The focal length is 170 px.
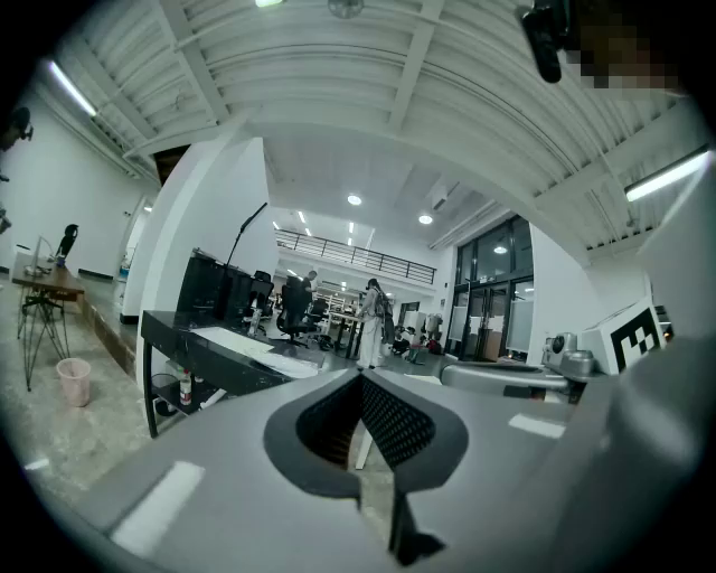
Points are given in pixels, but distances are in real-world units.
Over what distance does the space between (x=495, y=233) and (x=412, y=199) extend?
303.4 centimetres

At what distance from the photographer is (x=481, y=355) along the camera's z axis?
3.85 meters

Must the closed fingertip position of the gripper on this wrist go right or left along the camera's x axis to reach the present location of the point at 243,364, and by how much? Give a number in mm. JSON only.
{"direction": "left", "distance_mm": 447}

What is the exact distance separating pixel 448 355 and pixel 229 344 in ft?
20.41

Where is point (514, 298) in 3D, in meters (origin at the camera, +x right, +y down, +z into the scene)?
(3.947, 0.341, 3.343)

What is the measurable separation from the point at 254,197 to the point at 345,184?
4023mm

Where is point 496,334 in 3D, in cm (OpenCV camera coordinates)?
(362.1, 129.2, 358.5)

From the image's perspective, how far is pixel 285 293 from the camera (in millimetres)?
2360

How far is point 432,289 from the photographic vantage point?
6.62 metres

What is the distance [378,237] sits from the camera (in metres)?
7.14

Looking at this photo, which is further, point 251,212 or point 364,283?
point 364,283

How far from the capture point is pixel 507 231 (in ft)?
12.58

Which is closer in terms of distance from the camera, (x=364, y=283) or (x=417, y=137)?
(x=417, y=137)

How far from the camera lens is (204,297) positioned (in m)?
1.42

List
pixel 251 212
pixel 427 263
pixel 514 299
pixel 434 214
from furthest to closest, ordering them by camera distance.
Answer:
1. pixel 427 263
2. pixel 434 214
3. pixel 514 299
4. pixel 251 212

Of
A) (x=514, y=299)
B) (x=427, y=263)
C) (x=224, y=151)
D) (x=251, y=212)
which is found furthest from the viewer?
(x=427, y=263)

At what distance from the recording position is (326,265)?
6498mm

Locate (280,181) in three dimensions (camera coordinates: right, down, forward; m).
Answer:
(-3.293, -4.390, 6.145)

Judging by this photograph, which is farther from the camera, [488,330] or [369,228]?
[369,228]

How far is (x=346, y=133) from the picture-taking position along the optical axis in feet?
3.88

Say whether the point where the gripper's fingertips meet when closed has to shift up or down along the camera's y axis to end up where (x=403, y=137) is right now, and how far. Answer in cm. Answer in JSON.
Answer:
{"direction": "up", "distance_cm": 133.1}

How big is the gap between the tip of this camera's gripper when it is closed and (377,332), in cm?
260.3

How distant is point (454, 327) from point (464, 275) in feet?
6.23

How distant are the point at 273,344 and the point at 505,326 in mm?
4876

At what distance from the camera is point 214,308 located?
62.45 inches

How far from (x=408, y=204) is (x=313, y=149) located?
3832mm

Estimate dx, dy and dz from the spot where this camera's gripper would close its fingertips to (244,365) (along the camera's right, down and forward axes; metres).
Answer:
(-0.438, 0.254, 0.424)
